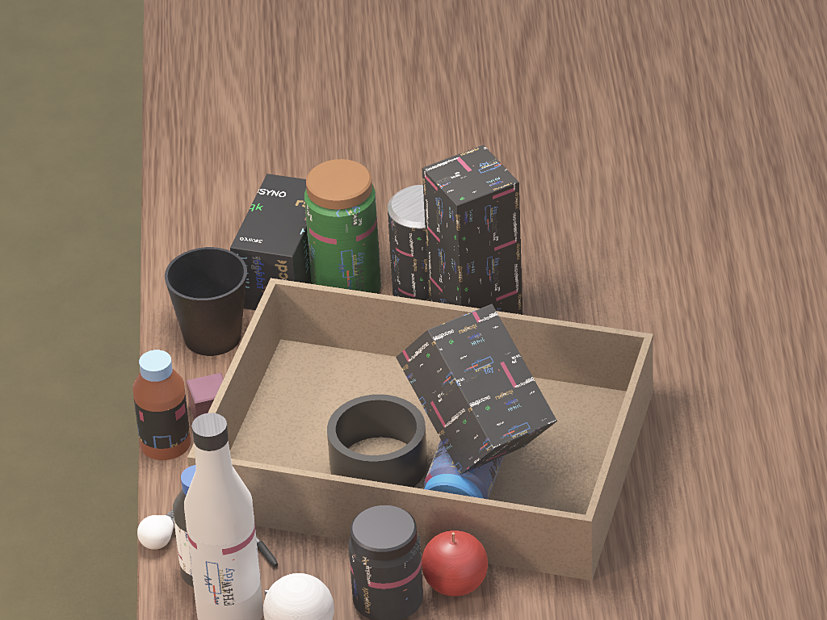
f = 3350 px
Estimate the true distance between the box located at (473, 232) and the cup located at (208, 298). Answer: Estimated: 0.27 m.
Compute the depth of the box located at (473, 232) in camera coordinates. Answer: The camera is 3.17 m from the box located at (473, 232).
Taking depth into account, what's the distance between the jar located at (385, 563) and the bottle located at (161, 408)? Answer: I get 0.31 m.
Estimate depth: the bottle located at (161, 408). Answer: That's 3.13 m.
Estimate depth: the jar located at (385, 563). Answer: 2.95 m.
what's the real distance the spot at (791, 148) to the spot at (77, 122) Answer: I get 1.63 m.
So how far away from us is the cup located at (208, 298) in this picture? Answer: 3.23 m.
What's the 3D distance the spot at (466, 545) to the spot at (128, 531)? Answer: The distance is about 1.28 m.
